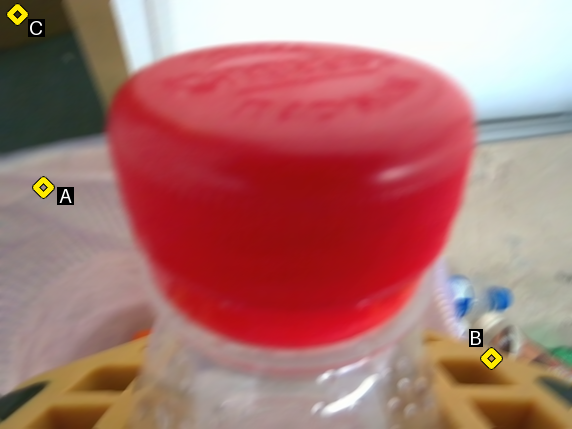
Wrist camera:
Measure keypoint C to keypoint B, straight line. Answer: About 202 cm.
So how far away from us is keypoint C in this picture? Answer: About 147 cm.
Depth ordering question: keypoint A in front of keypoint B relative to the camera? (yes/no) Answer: No.
